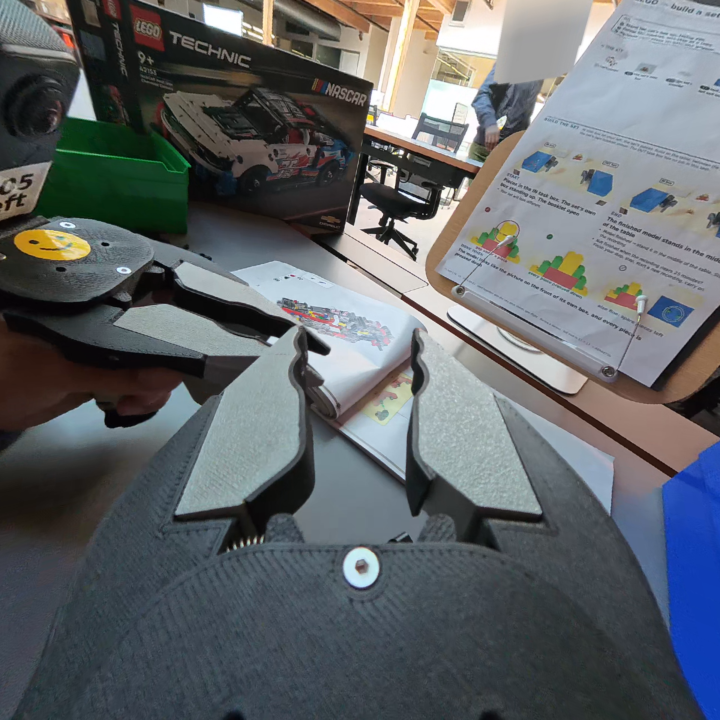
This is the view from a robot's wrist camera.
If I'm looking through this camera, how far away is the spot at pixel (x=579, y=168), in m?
0.368 metres
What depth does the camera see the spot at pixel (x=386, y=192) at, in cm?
240.5 centimetres
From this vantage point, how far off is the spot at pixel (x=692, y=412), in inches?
58.5 inches
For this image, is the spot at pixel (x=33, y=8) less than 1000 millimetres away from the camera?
no
